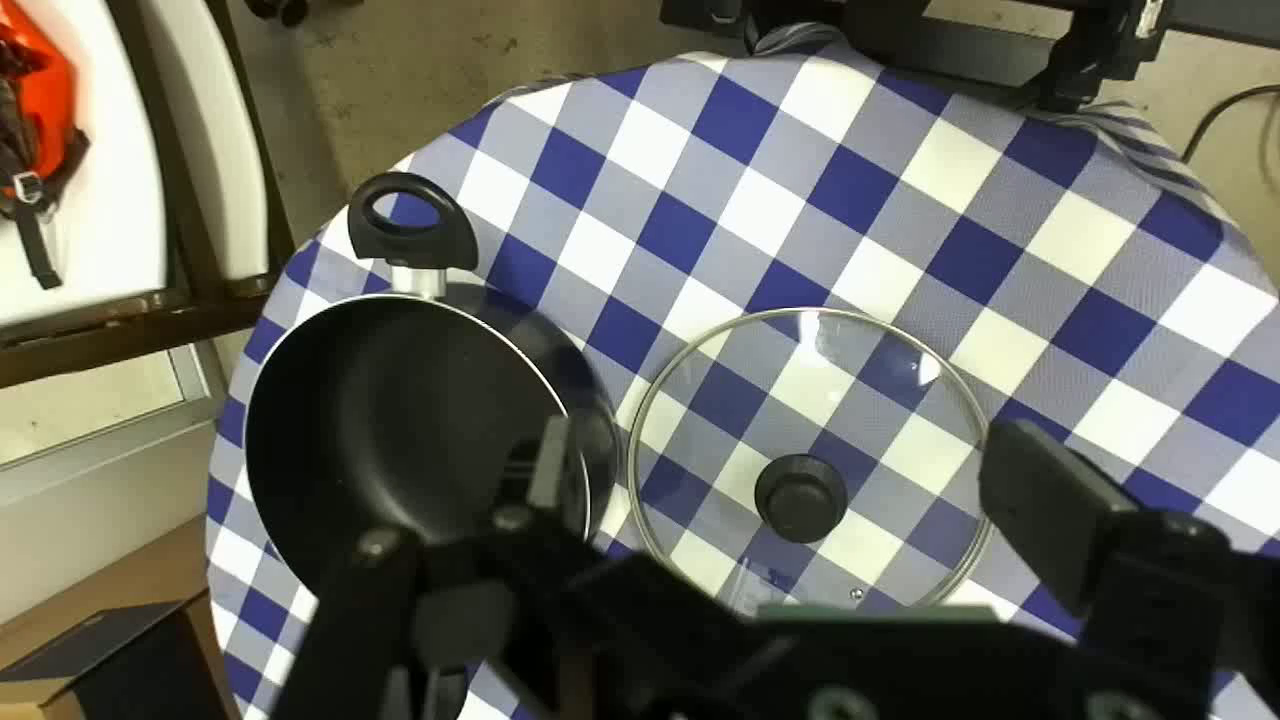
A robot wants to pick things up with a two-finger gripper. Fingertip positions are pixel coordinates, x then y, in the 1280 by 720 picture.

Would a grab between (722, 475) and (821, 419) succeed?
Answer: No

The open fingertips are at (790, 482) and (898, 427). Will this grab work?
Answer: No

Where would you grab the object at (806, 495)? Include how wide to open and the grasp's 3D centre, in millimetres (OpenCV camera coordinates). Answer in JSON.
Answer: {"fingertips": [[741, 480], [861, 497]], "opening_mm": 79, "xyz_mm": [107, 85, 490]}

